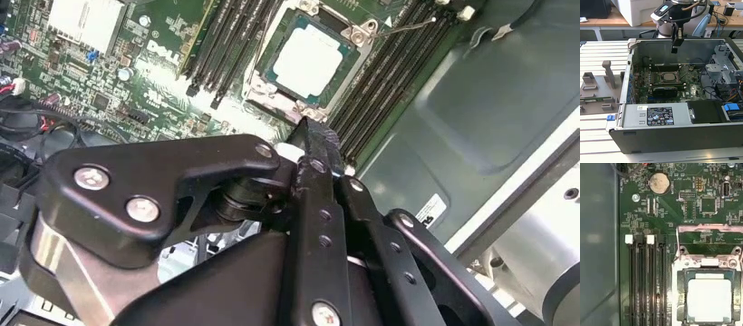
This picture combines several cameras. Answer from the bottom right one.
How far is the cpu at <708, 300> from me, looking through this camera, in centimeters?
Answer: Somewhere near 29.7 centimeters.
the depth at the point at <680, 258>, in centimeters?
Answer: That's 30.1 centimeters.
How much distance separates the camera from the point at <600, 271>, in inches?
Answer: Looks like 10.3 inches.
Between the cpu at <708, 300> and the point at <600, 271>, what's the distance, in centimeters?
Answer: 11.0 centimeters or so.
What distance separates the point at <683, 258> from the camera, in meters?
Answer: Approximately 0.301 meters.
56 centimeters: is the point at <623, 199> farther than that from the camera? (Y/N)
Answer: N
